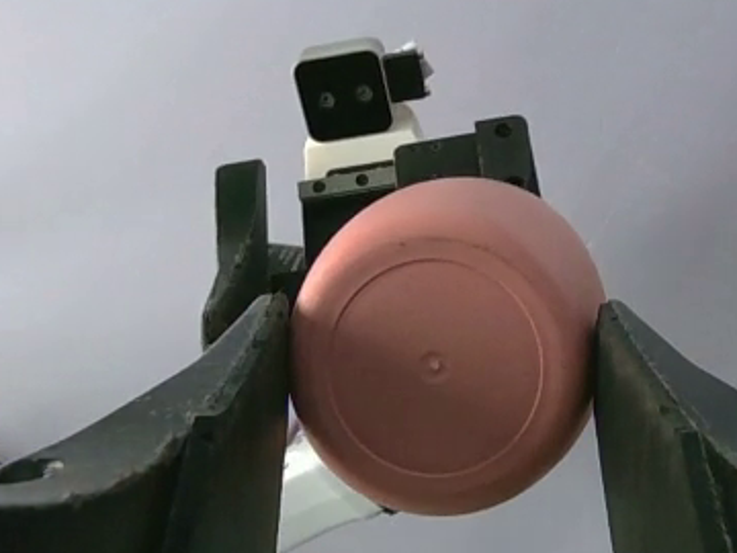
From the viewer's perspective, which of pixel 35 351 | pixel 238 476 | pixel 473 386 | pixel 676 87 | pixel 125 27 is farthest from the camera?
pixel 35 351

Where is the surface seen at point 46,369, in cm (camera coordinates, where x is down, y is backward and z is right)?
(9.6, -89.9, -33.8)

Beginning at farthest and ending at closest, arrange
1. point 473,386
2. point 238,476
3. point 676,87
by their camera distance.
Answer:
point 676,87, point 473,386, point 238,476

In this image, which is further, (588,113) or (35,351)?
(35,351)

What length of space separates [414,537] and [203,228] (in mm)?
400

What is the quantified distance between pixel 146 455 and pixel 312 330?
64 mm

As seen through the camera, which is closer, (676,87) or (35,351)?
(676,87)

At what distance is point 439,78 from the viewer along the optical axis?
0.790m

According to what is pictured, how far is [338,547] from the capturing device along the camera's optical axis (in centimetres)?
90.3

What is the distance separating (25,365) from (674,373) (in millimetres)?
897

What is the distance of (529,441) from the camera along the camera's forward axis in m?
0.138

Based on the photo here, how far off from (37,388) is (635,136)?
68.0cm

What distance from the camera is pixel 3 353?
0.900 m

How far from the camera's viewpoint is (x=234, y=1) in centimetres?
79.8

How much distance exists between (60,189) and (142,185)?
8.5 cm

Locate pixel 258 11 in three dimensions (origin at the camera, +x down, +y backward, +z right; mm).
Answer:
(-265, -798, -109)

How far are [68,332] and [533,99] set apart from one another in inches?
21.35

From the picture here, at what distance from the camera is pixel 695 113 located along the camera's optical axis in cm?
76.7

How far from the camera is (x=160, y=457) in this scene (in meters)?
0.081

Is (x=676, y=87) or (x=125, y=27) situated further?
(x=125, y=27)

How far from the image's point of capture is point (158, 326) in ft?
2.871

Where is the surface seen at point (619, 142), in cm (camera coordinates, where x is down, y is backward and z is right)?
(-13.5, -78.1, 25.3)

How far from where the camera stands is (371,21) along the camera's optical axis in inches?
30.97
